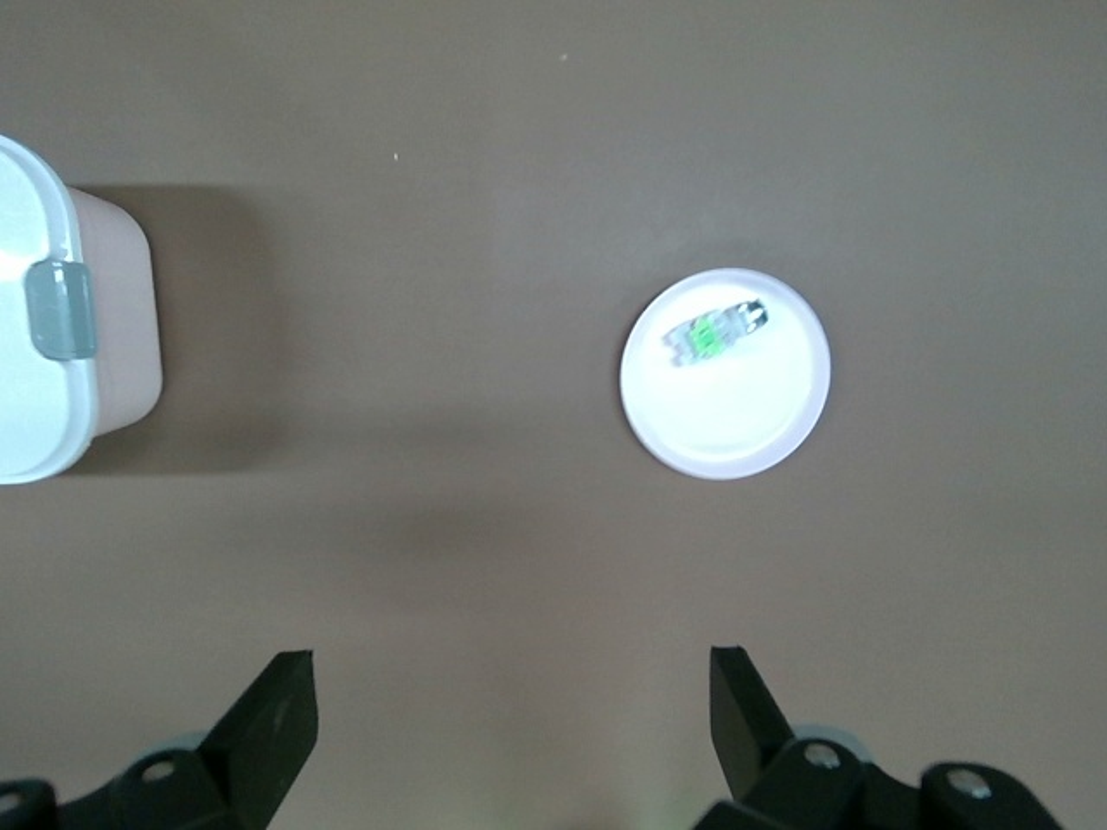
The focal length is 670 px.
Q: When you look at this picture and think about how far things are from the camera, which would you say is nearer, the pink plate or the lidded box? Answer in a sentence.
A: The lidded box sits closer.
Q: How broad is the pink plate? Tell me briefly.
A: Just about 18.8cm.
